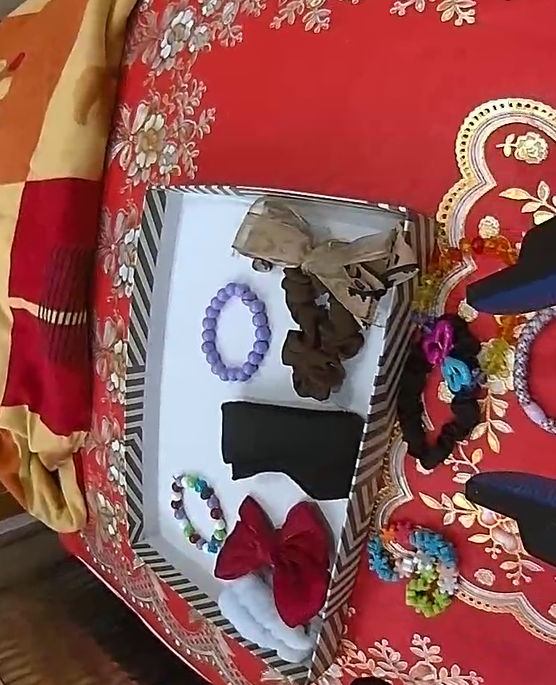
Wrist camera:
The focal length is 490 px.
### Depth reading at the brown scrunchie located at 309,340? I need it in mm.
281 millimetres

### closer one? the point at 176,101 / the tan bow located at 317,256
the tan bow located at 317,256

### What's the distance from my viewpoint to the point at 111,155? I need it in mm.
468 millimetres

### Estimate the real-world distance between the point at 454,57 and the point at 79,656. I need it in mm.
799 millimetres

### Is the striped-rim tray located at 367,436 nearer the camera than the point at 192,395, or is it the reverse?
the striped-rim tray located at 367,436

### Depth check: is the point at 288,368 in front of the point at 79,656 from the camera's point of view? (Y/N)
Y

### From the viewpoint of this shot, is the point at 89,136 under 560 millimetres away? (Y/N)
Y

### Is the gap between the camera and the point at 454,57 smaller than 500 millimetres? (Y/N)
Y

